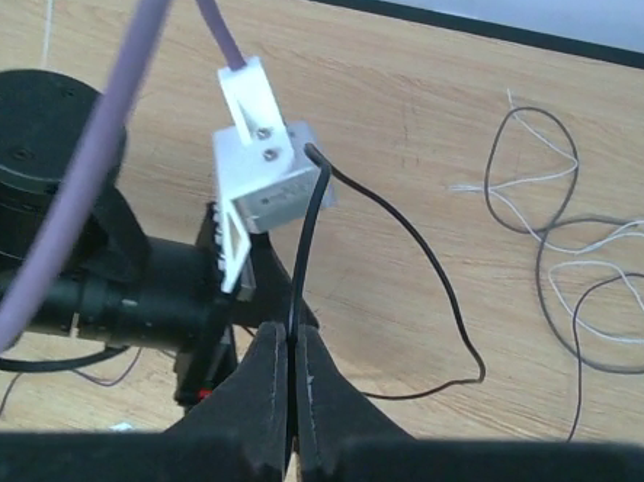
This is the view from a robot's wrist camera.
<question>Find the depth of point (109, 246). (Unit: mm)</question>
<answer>242 millimeters</answer>
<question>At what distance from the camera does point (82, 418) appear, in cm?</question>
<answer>43.3 centimeters</answer>
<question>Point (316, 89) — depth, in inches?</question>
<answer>22.0 inches</answer>
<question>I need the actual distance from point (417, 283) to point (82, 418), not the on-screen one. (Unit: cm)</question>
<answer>29.0 centimeters</answer>
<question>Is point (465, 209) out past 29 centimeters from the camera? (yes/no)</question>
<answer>Yes</answer>
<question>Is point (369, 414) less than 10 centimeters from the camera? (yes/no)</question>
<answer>Yes</answer>
